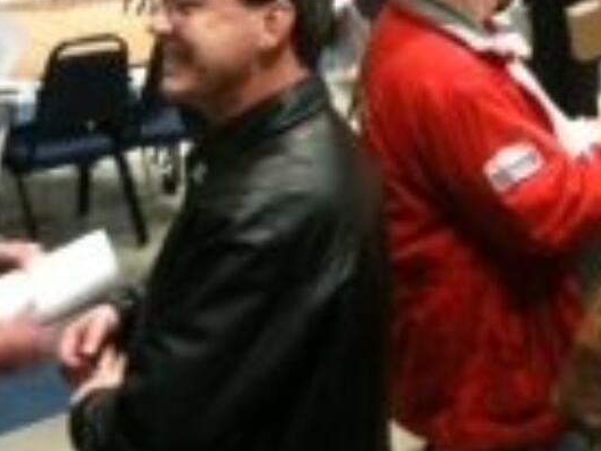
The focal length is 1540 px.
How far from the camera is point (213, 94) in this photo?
181 cm

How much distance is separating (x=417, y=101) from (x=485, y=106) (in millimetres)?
100

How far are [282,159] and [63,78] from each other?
12.4 feet

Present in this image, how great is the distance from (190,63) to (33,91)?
3.57 metres

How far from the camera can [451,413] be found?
241cm

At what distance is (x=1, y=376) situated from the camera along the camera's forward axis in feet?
7.42

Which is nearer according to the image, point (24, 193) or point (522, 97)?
point (522, 97)

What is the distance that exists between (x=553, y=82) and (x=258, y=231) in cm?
502

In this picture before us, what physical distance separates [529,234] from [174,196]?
14.4ft

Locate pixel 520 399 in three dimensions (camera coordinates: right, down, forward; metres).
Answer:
(0.34, 0.26, 2.40)

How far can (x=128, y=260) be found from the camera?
569 centimetres

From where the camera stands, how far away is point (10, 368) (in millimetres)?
2113

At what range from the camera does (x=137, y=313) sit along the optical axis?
1992 millimetres

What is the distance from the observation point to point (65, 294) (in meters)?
2.22

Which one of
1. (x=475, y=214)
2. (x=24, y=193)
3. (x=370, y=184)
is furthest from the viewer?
(x=24, y=193)

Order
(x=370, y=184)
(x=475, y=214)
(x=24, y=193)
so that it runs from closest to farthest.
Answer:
(x=370, y=184)
(x=475, y=214)
(x=24, y=193)

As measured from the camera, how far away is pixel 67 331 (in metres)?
2.04

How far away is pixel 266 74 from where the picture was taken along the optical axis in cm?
179

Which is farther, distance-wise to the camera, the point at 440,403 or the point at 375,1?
the point at 375,1

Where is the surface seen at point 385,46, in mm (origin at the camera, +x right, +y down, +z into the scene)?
(133, -279, 2394)

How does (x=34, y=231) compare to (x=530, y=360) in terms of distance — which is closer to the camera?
(x=530, y=360)

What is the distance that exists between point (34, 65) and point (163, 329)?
4139 mm

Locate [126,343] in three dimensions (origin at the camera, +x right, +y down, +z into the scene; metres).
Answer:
(-0.23, 0.15, 2.00)
